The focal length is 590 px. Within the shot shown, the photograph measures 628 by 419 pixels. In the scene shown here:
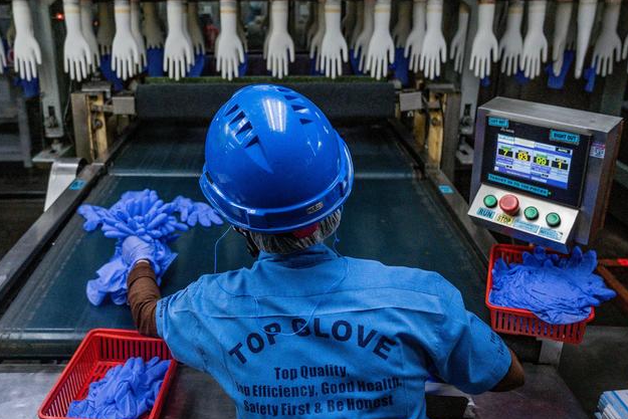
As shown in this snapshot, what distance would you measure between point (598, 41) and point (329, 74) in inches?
43.2

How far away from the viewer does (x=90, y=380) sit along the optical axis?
1285 mm

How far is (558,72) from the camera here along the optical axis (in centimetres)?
241

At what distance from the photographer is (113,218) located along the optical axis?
166cm

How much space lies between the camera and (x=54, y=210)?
75.7 inches

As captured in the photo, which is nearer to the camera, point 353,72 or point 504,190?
point 504,190

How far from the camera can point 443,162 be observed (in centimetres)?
260

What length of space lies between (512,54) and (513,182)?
38.9 inches

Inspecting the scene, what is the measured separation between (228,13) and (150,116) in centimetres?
62

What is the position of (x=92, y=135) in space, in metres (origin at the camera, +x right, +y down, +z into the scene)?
(-0.95, -0.32, 2.52)

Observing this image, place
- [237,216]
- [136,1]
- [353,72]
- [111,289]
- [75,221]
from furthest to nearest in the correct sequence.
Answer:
[353,72]
[136,1]
[75,221]
[111,289]
[237,216]

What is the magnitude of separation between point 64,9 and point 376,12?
1150 mm

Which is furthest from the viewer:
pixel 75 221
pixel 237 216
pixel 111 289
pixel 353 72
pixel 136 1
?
pixel 353 72

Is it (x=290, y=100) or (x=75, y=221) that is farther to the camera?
(x=75, y=221)

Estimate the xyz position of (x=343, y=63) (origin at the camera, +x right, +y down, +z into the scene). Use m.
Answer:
(0.15, -0.73, 2.96)

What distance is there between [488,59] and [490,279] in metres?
1.15

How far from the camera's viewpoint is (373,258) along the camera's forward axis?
172 cm

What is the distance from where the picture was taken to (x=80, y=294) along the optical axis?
1498 millimetres

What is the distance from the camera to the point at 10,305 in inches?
57.5

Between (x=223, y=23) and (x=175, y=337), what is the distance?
1.51m

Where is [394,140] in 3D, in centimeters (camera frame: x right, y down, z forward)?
(39, -33, 282)

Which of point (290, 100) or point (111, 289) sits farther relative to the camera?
point (111, 289)

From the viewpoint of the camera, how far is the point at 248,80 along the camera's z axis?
8.70 feet
